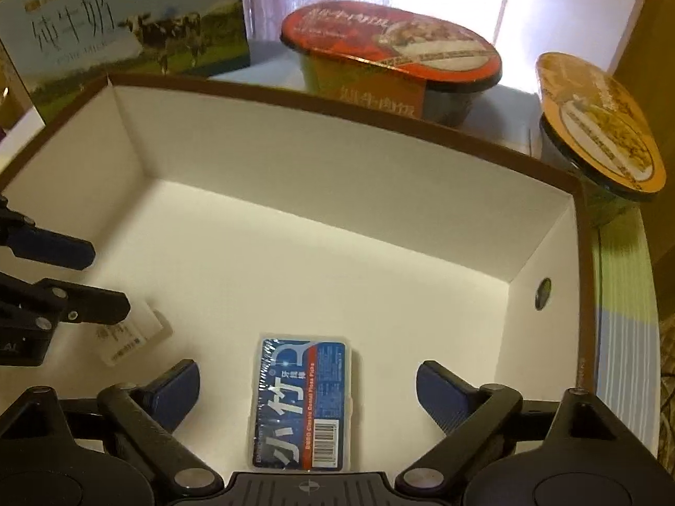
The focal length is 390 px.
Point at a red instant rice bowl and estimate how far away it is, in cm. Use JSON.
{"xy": [388, 52], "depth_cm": 27.4}
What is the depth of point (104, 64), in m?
0.348
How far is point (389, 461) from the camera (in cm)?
21.1
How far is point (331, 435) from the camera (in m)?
0.194
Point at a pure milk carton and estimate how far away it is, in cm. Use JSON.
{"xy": [127, 21], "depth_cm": 31.6}
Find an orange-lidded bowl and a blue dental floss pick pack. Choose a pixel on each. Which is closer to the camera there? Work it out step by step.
Orange-lidded bowl: at (599, 120), depth: about 23.5 cm
Blue dental floss pick pack: at (304, 405), depth: about 20.3 cm
Comparison: 20.3 < 23.5
Closer: blue dental floss pick pack
